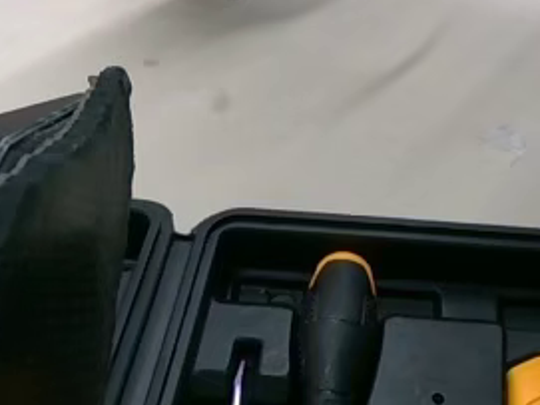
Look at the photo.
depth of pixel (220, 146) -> Its depth is about 13.9 in.
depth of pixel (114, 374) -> Its depth is about 9.2 in.
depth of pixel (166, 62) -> Its depth is about 15.8 in.
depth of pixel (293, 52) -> Its depth is about 16.1 in.
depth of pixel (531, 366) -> Its depth is about 9.5 in.
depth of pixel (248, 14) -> Its depth is about 17.1 in.
